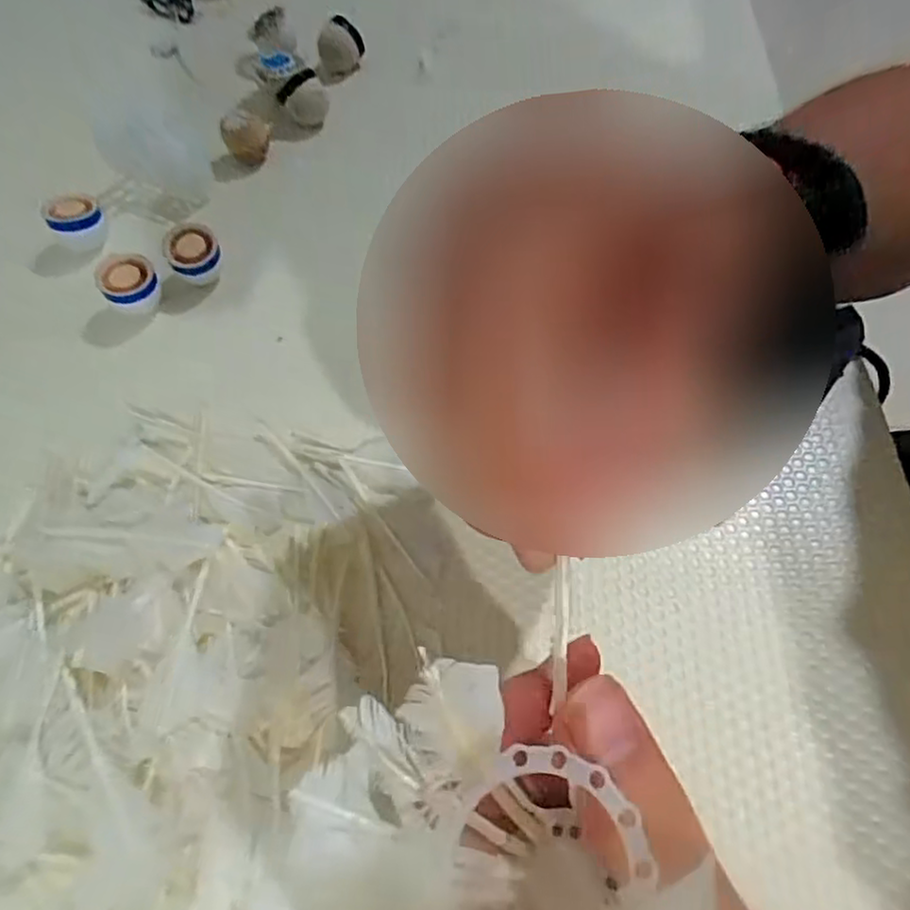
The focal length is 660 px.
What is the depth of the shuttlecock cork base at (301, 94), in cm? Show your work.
Endpoints: (288, 78), (323, 123)
Real span ≈ 3.4 cm
Apparent span = √((323 − 288)² + (123 − 78)²) = 57 px
Distance from the camera = focal length × real span / apparent span = 660 × 3.4 / 57 = 39.4 cm
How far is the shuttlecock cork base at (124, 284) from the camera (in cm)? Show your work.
Endpoints: (96, 284), (161, 284)
Real span ≈ 3.2 cm
Apparent span = 161 − 96 = 65 px
Distance from the camera = focal length × real span / apparent span = 660 × 3.2 / 65 = 32.5 cm
